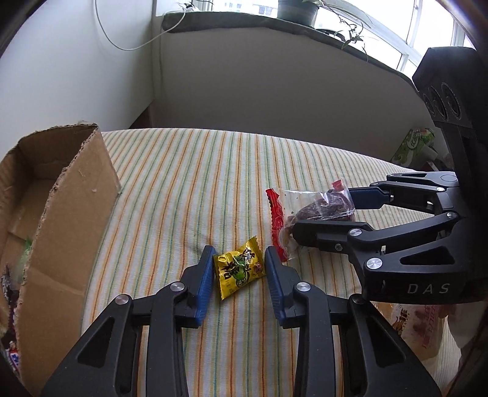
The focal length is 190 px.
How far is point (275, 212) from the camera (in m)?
0.13
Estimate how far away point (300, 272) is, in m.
0.12
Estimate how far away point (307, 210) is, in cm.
12.8
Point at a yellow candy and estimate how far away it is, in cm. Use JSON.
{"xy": [239, 271], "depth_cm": 10.9}
